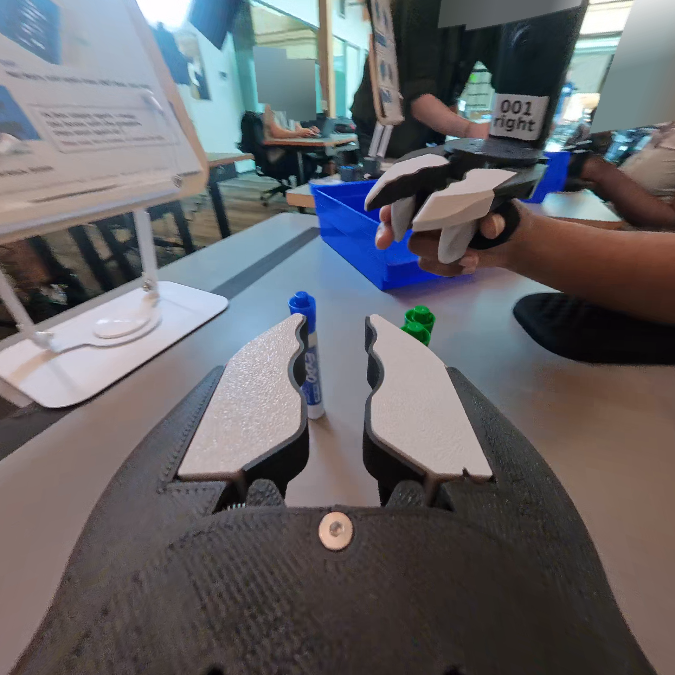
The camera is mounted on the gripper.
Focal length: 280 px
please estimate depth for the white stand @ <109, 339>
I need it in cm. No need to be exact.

That's 34 cm.

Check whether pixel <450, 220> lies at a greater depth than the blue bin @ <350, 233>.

No.

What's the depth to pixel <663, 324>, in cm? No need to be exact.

It's about 31 cm away.

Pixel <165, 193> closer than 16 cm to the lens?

No.

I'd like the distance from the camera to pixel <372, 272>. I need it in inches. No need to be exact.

Depth: 17 in.

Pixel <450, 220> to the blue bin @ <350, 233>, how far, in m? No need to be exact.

I get 0.32 m.

